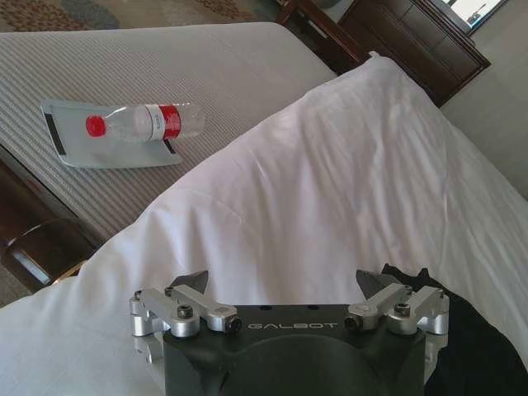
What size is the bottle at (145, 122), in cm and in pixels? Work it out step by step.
Actual size ≈ 20.8 cm
Endpoints: (86, 125), (204, 121)
Size in pixels = √((204 − 86)² + (125 − 121)²) = 118 px
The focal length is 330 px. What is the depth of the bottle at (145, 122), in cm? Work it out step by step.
Depth = focal length × actual size ÷ size in pixels = 330 × 20.8 ÷ 118 = 58.2 cm
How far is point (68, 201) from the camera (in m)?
0.443
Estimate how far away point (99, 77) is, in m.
0.634
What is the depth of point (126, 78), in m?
0.679
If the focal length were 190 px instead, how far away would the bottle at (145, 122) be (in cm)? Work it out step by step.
Depth = focal length × actual size ÷ size in pixels = 190 × 20.8 ÷ 118 = 33.5 cm
